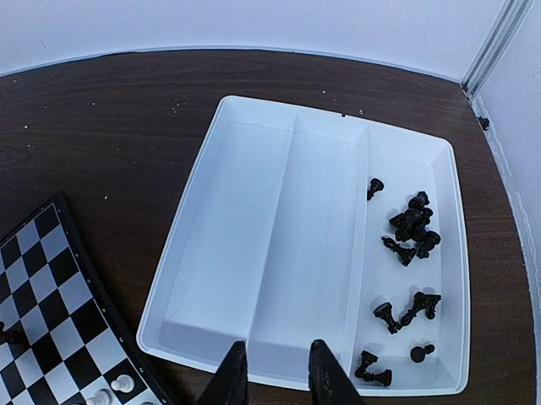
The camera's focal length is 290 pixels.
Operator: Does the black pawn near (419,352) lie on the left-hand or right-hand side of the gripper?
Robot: right
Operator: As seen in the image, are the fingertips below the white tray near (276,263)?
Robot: yes
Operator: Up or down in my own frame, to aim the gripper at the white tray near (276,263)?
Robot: down
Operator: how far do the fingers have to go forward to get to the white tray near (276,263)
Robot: about 15.0 cm
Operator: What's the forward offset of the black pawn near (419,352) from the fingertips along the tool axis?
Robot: about 7.4 cm
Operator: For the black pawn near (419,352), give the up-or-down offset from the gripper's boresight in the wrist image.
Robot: down 12.1 cm
